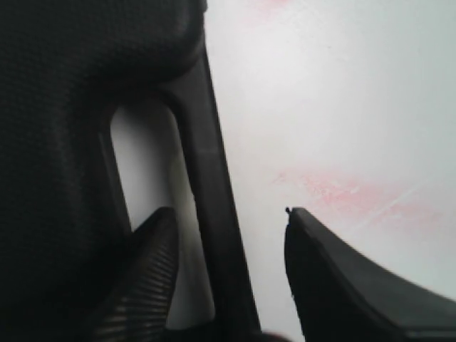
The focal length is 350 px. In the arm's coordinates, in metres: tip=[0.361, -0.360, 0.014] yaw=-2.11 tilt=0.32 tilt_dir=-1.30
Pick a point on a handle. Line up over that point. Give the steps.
Handle: pixel (214, 182)
Spot straight below the gripper: (231, 248)
Gap right in the picture ≈ -0.006 m
Gap up in the picture ≈ 0.024 m
Picture right, in the arm's axes = (cos(yaw), sin(yaw)) = (cos(-2.11), sin(-2.11)) = (-0.513, -0.858)
Picture up, in the arm's axes = (-sin(yaw), cos(yaw)) = (0.858, -0.513)
Move = gap right × picture right + gap up × picture up = -0.006 × (-0.513, -0.858) + 0.024 × (0.858, -0.513) = (0.024, -0.007) m
Goal = tip + move = (0.361, -0.360) + (0.024, -0.007) = (0.385, -0.367) m
Distance to move = √(0.024² + (-0.007)²) = 0.025 m
Lined up already (within 0.02 m)? 0.025 ≥ 0.02, so no
